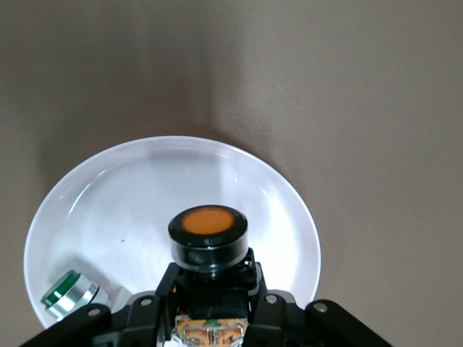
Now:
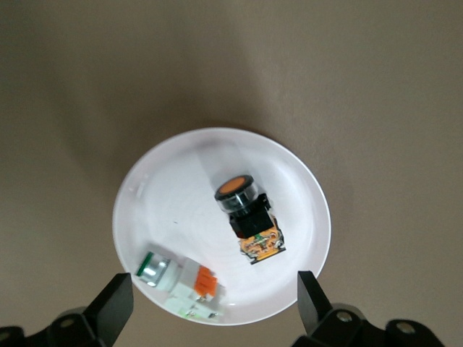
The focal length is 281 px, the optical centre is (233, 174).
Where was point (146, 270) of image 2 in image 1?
[61, 301]
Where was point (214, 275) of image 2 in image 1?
hidden
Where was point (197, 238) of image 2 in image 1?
[144, 266]
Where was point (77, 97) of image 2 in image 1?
[31, 21]
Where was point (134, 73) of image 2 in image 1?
[136, 24]
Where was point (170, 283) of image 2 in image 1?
hidden
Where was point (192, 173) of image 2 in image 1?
[169, 186]
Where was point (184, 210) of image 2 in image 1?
[141, 228]
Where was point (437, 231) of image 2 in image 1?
[405, 322]
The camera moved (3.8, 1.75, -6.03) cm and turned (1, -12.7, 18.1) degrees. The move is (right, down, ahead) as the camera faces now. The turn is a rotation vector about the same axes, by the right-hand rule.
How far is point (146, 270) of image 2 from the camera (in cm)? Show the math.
In image 1: (61, 301)
Lens distortion: small
Without the rotation = (61, 301) rotated by (-1, 12.7, -18.1) degrees = (179, 330)
Shift in y = 330 − 270 = 60 px
Pixels from centre = 330 − 174 = 156 px
Depth = (focal length × move down − pixels from centre × move ahead) ÷ shift = (281 × 1.75 − 156 × (-6.03)) ÷ 60 = (491.75 − (-940.68)) ÷ 60 = 1432.43 ÷ 60 = 23.9 cm
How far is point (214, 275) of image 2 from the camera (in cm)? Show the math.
In image 1: hidden, so can't triangulate
Depth ≈ 26.5 cm
